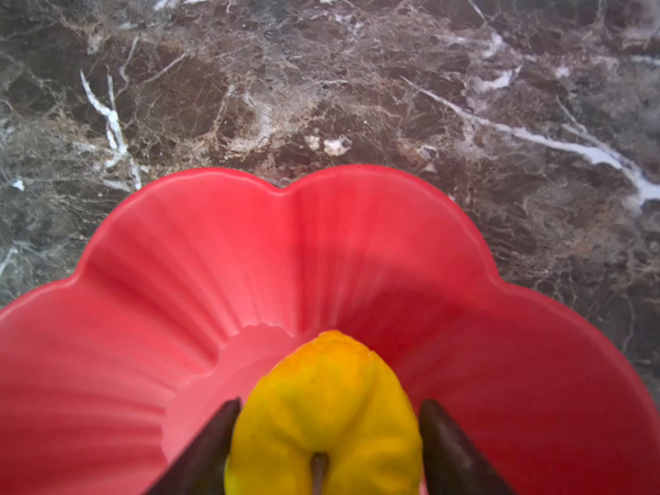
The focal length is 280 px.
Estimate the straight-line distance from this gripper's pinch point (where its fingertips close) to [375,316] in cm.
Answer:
5.0

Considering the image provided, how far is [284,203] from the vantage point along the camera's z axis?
11.6 centimetres

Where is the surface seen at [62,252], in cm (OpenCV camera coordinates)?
(-16.2, 0.3, 16.8)

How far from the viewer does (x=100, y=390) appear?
0.128 meters

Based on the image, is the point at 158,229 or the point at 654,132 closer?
the point at 158,229

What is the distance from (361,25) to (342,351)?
204mm

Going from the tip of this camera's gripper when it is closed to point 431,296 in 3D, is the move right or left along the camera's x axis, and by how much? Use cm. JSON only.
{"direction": "right", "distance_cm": 4.4}

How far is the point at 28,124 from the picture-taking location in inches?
7.58

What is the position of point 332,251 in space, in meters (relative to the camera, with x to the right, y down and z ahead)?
(0.001, 0.002, 0.128)

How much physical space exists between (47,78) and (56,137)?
0.163ft

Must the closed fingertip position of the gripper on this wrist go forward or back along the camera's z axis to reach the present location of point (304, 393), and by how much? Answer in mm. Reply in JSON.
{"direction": "back", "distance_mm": 20}

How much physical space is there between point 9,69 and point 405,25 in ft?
0.944

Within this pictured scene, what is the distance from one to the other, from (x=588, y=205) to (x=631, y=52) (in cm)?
10.2

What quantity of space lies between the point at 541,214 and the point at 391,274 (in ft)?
0.318

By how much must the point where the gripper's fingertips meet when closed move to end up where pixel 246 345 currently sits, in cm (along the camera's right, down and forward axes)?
(-4.1, -0.4, 5.1)

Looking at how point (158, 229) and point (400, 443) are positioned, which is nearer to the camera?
point (400, 443)

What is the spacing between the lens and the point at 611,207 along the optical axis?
0.497ft

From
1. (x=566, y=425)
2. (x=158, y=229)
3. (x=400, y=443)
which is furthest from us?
(x=158, y=229)

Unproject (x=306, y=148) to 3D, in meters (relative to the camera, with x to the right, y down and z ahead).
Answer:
(-0.015, -0.057, 0.173)

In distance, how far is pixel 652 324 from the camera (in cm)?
13.7

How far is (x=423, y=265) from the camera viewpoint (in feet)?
0.378

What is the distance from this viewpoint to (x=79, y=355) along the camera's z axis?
0.123 metres

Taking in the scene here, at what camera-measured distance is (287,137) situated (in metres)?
0.176

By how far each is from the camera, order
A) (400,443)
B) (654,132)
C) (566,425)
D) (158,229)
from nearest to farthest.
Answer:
(400,443) → (566,425) → (158,229) → (654,132)

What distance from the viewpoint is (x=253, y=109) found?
183mm

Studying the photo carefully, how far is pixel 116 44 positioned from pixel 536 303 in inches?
11.63
